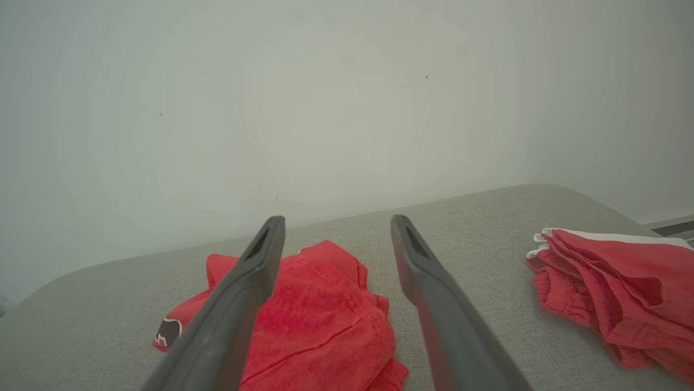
Pixel (121, 337) lies at roughly 30 centimetres from the camera.
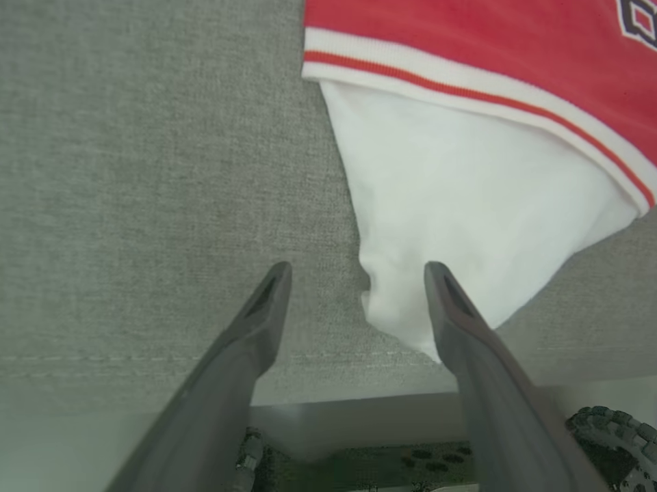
Pixel (574, 63) lies at roughly 12 centimetres from the camera.
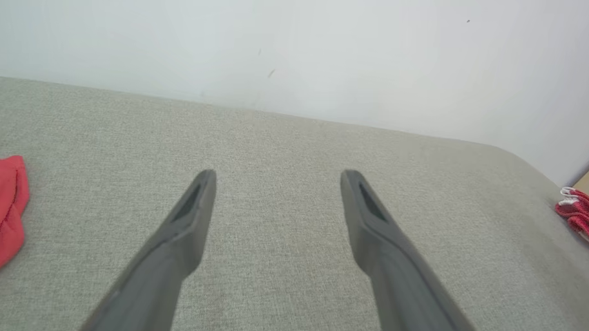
Pixel (368, 9) lies at roughly 56 centimetres from the camera.
